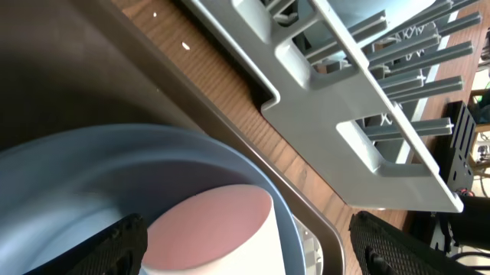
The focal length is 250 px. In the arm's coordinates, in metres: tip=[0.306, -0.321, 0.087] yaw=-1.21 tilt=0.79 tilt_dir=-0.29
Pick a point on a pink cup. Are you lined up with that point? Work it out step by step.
Pink cup: pixel (210, 224)
Going straight down, the gripper lands at: (187, 205)
Error right in the image ≈ 0.006 m
Error up in the image ≈ -0.008 m
Image right, in the arm's axes = (cos(yaw), sin(yaw)) = (cos(-1.21), sin(-1.21)) = (0.353, -0.936)
Image up, in the arm's axes = (-sin(yaw), cos(yaw)) = (0.936, 0.353)
Move = error right × image right + error up × image up = 0.006 × (0.353, -0.936) + (-0.008) × (0.936, 0.353) = (-0.005, -0.008) m
New position = tip + move = (0.306, -0.321) + (-0.005, -0.008) = (0.301, -0.329) m
Length of the move = √((-0.005)² + (-0.008)²) = 0.009 m
Lined up (within 0.02 m)? 0.009 < 0.02, so yes
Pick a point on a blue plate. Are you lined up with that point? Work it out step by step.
Blue plate: pixel (77, 176)
Going straight down, the gripper lands at: (187, 205)
Error right in the image ≈ -0.058 m
Error up in the image ≈ 0.019 m
Image right, in the arm's axes = (cos(yaw), sin(yaw)) = (cos(-1.21), sin(-1.21)) = (0.353, -0.936)
Image up, in the arm's axes = (-sin(yaw), cos(yaw)) = (0.936, 0.353)
Move = error right × image right + error up × image up = -0.058 × (0.353, -0.936) + 0.019 × (0.936, 0.353) = (-0.003, 0.061) m
New position = tip + move = (0.306, -0.321) + (-0.003, 0.061) = (0.303, -0.260) m
Length of the move = √((-0.003)² + 0.061²) = 0.061 m
Lined up (within 0.02 m)? 0.061 ≥ 0.02, so no
